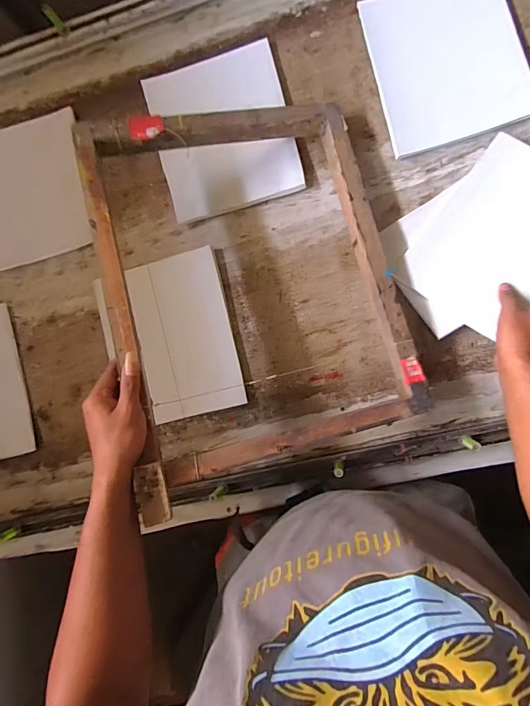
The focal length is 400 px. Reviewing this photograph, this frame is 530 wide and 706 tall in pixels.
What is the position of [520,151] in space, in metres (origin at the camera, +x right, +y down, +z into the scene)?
(0.377, -0.298, 0.567)

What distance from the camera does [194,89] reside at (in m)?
0.661

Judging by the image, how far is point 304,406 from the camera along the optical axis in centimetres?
65.7

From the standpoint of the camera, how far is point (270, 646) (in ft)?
1.039

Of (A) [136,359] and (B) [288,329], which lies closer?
(A) [136,359]

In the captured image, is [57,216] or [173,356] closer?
[173,356]

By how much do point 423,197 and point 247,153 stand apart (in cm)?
29.5

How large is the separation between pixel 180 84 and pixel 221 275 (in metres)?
0.319

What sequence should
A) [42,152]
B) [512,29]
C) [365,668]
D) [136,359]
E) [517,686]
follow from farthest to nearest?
[42,152] → [512,29] → [136,359] → [365,668] → [517,686]

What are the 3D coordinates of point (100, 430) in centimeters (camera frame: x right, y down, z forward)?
(-18.7, 8.7, 47.2)

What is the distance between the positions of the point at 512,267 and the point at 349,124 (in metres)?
0.347

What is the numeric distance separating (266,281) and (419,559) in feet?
1.510

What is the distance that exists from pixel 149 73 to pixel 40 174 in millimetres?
265

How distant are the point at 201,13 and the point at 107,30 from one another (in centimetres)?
16.7

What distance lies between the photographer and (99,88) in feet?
2.379

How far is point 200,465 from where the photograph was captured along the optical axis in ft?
1.647

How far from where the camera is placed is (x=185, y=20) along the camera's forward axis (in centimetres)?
68.9

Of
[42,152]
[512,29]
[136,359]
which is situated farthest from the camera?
[42,152]

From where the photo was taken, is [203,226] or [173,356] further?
[203,226]

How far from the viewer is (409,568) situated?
13.34 inches

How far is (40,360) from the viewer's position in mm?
733

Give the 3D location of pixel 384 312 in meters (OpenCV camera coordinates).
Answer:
(0.175, -0.059, 0.576)

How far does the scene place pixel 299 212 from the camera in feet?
2.178
